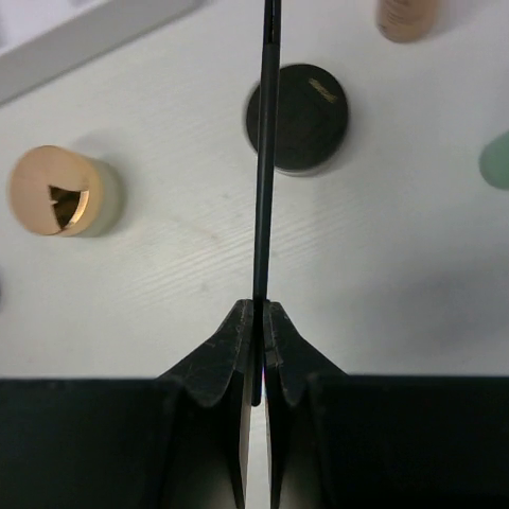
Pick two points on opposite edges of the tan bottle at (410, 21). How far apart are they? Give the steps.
True size ≈ 3.1 cm
Opposite edges: (378, 21), (434, 21)
Size in pixels = 434 − 378 = 56 px
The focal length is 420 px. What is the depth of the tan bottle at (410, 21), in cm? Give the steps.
Distance = focal length × true size ÷ size in pixels = 420 × 3.1 ÷ 56 = 23.2 cm
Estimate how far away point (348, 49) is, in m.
0.260
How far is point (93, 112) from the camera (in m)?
0.295
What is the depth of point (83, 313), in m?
0.299
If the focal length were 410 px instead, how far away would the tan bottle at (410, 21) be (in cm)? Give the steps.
Distance = focal length × true size ÷ size in pixels = 410 × 3.1 ÷ 56 = 22.7 cm
